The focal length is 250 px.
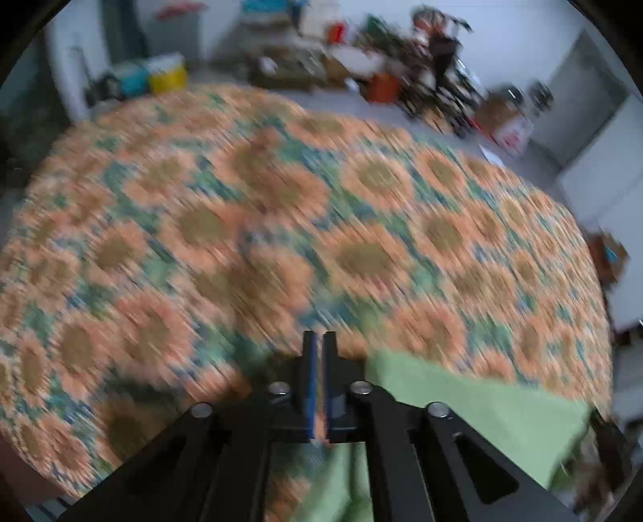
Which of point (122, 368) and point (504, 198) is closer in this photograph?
point (122, 368)

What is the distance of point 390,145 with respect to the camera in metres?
0.26

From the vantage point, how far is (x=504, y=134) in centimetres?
176.7

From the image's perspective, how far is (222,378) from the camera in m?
0.14

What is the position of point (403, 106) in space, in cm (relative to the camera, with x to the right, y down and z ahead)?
(69.0, -136.8, 162.5)

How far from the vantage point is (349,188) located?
0.22 metres

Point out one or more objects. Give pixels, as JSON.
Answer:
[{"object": "orange sunflower-print woven bedspread", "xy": [281, 209]}]

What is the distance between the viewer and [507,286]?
0.21 metres

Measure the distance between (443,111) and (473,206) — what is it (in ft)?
6.58

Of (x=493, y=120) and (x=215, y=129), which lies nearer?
(x=215, y=129)

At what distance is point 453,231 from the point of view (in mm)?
225

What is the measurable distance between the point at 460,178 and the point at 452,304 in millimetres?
184

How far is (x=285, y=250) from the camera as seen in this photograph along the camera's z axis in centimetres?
18.3

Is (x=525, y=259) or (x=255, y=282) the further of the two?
(x=525, y=259)

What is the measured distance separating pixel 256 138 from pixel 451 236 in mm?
228

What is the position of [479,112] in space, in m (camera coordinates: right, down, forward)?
(1.737, -1.742, 1.846)

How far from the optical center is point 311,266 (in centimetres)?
18.1

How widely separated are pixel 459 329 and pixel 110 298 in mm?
286
